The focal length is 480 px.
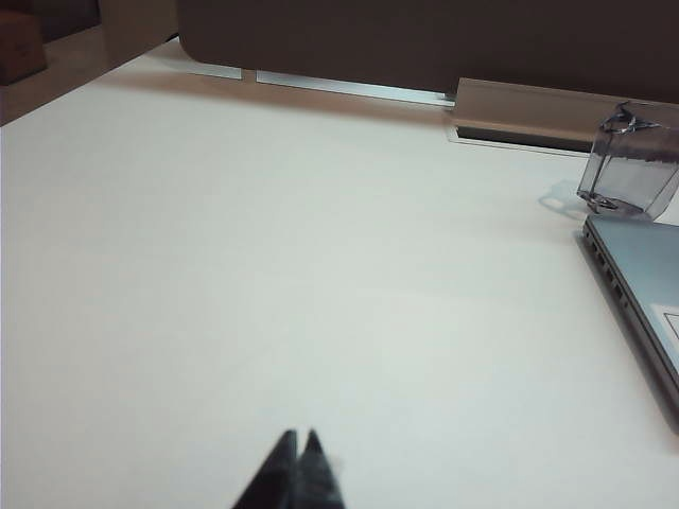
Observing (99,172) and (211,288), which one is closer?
(211,288)

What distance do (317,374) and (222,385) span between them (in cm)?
5.4

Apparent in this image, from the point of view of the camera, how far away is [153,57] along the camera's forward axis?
0.831 m

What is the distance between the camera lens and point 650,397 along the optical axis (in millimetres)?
295

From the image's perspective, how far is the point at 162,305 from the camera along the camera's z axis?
0.320m

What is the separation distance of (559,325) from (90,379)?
30.2 cm

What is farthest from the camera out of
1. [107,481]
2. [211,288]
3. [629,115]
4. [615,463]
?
[629,115]

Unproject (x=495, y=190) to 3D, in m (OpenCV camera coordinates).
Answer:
(0.158, -0.070, 0.518)

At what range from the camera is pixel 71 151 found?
49.9 centimetres

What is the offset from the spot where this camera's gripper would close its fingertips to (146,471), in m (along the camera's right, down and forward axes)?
(-0.085, 0.063, 0.132)

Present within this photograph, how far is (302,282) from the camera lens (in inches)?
13.97

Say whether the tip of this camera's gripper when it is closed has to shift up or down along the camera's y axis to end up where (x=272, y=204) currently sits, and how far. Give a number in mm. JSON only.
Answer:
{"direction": "up", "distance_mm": 86}

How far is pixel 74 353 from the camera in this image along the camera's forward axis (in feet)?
0.920

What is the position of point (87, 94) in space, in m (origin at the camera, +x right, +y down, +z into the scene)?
(-0.347, -0.214, 0.643)

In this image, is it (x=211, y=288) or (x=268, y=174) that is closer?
(x=211, y=288)

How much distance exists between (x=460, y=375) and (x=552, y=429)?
0.056 metres

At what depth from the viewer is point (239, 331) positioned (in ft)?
1.006

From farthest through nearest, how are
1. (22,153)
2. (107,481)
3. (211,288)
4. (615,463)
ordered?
1. (22,153)
2. (211,288)
3. (615,463)
4. (107,481)

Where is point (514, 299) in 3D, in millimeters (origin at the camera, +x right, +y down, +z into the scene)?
(124, 33, 362)

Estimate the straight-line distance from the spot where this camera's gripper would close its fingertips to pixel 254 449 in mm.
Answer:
162

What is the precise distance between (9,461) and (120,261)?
0.161 metres

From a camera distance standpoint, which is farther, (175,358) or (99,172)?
(99,172)

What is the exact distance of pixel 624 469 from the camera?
251 millimetres

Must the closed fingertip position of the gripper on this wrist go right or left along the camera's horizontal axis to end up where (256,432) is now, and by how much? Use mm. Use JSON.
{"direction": "left", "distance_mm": 38}

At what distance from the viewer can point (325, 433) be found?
0.252 m

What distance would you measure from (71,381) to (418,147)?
1.514 ft

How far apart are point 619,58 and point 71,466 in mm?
784
